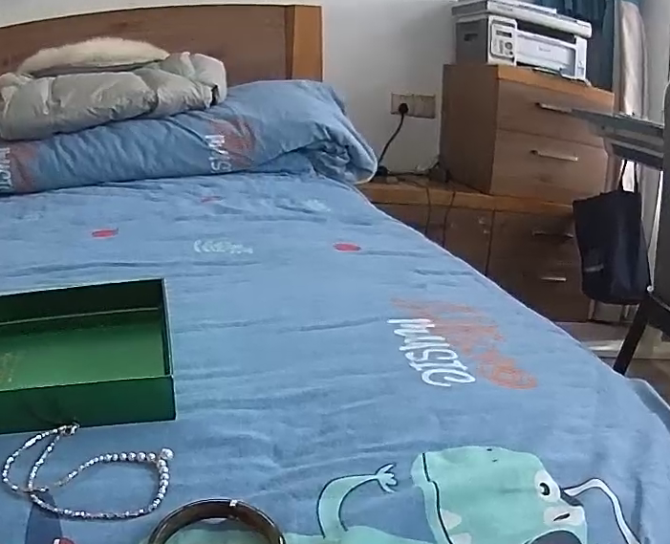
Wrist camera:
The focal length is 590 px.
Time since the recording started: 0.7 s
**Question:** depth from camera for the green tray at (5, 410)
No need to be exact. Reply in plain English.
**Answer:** Estimated at 35 cm.

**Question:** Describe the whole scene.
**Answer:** A bed with blue printed bedding fills most of the view, with an open green box, a beaded string and a dark ring-shaped band near the front. A grey puffy item rests on the folded bedding by the wooden headboard. Behind the bed, a printer sits on wooden drawers, and a dark bag hangs at the right.

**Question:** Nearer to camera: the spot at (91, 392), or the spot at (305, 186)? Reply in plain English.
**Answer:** The spot at (91, 392) is the nearer one.

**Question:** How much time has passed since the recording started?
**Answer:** 0.7 s

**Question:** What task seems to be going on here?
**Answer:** It looks like jewelry is being put into or taken out of an open box on a bed.

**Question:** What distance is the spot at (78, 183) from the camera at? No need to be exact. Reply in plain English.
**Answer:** Maybe 136 cm.

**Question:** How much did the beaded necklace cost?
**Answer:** The photo can't tell us what the beaded necklace cost.

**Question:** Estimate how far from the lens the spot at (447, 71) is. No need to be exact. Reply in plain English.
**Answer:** The camera is 208 cm from the spot at (447, 71).

